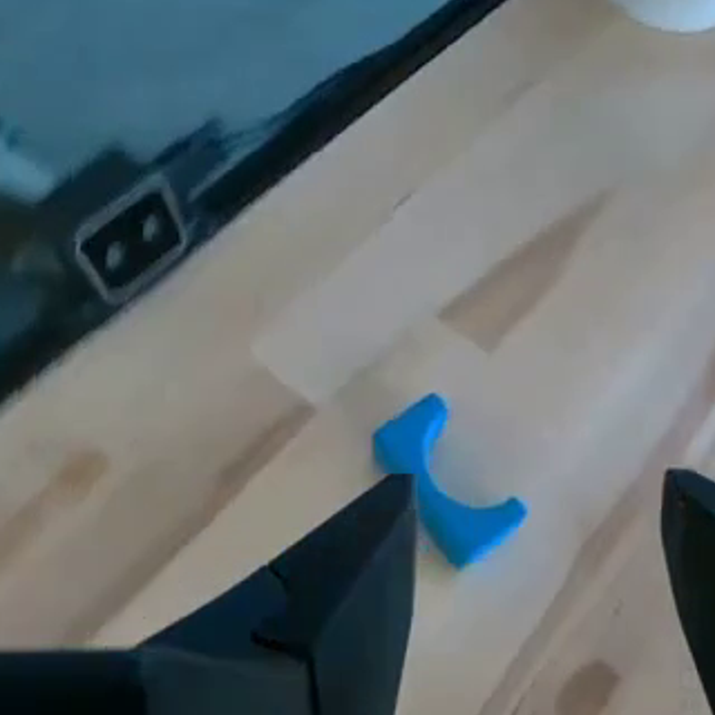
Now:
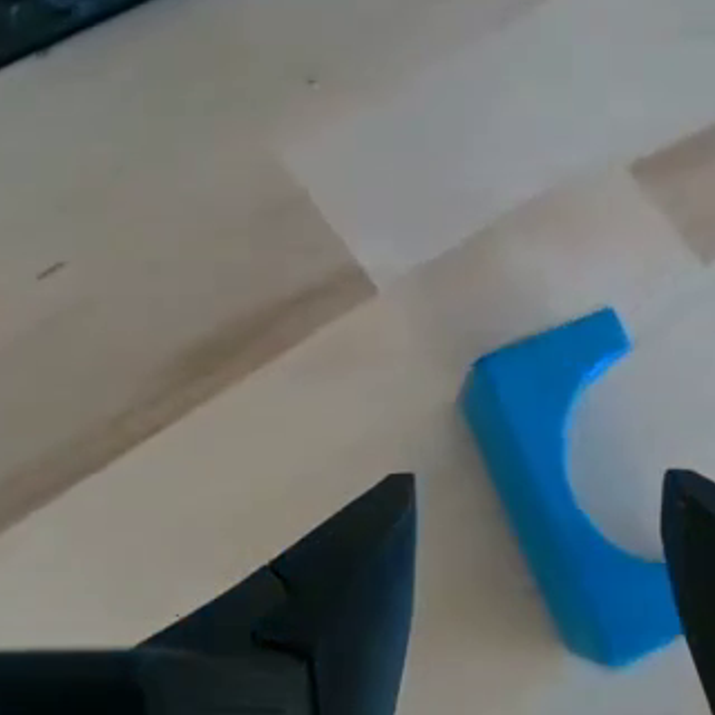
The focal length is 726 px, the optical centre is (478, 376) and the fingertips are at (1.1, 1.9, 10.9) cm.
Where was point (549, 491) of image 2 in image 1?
[426, 490]
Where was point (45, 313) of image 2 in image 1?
[139, 468]
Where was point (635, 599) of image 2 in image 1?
[474, 526]
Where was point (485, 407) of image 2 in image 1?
[384, 458]
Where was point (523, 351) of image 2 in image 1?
[396, 424]
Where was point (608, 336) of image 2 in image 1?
[437, 407]
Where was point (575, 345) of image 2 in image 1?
[421, 415]
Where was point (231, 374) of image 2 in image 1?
[248, 475]
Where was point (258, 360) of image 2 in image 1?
[261, 464]
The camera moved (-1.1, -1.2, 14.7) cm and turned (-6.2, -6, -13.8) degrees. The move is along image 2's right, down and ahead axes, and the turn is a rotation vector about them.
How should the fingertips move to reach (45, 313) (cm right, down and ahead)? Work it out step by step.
Match in image 1: (139, 468)
Lens distortion: small
Corrected for the turn = (139, 468) rotated by (6.2, 6, 13.8) degrees = (225, 317)
Parallax in x = 225 - 45 = 180 px
Pixels from centre = 225 - 478 = -253 px
Depth = (focal length * move right - pixels from centre * move ahead) / parallax = (726 * (-1.1) - (-253) * 14.7) / 180 = (-798.6 - (-3719.1)) / 180 = 2920.5 / 180 = 16.2 cm
Right of the camera = (x - centre x) * depth / focal length = (45 - 478) * 16.2 / 726 = -9.7 cm
Down from the camera = (y - centre y) * depth / focal length = (313 - 376) * 16.2 / 726 = -1.4 cm
Offset = (right, down, depth) - fingertips = (-9.7, -1.4, 16.2) - (1.1, 1.9, 10.9) = (-10.8, -3.3, 5.3) cm
Between the fingers? no
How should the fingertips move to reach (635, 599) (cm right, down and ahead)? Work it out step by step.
Match in image 1: (474, 526)
Lens distortion: small
Corrected for the turn = (474, 526) rotated by (6.2, 6, 13.8) degrees = (523, 450)
Parallax in y = 450 - 599 = -149 px
Pixels from centre = 450 - 376 = 74 px
Depth = (focal length * move down - pixels from centre * move ahead) / parallax = (726 * (-1.2) - 74 * 14.7) / (-149) = (-871.2 - 1087.8) / (-149) = -1959 / (-149) = 13.1 cm
Right of the camera = (x - centre x) * depth / focal length = (635 - 478) * 13.1 / 726 = 2.8 cm
Down from the camera = (y - centre y) * depth / focal length = (599 - 376) * 13.1 / 726 = 4.0 cm
Offset = (right, down, depth) - fingertips = (2.8, 4.0, 13.1) - (1.1, 1.9, 10.9) = (1.7, 2.1, 2.2) cm
Between the fingers? no
